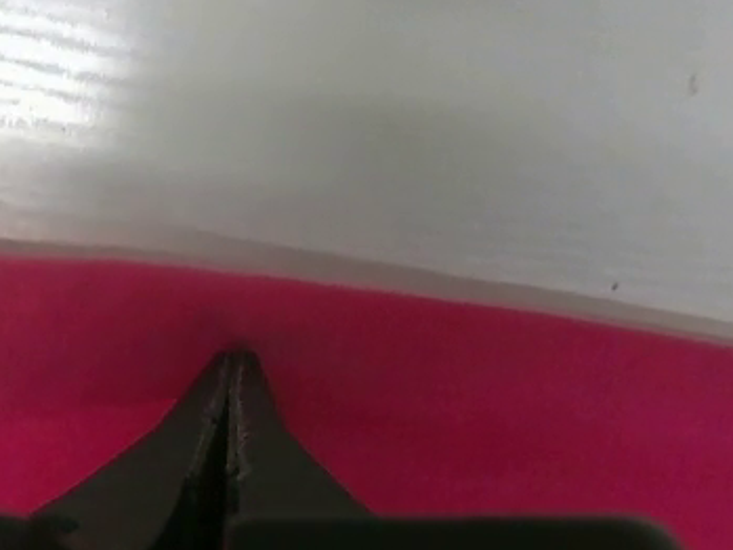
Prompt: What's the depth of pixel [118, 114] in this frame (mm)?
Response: 135 millimetres.

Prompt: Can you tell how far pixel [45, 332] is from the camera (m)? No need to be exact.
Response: 0.14 metres.

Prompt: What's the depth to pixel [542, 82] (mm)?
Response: 147 millimetres.

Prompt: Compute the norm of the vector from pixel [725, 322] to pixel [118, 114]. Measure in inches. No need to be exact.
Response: 5 inches.

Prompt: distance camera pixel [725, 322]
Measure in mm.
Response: 168 millimetres.

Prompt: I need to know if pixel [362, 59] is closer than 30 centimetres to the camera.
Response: Yep.

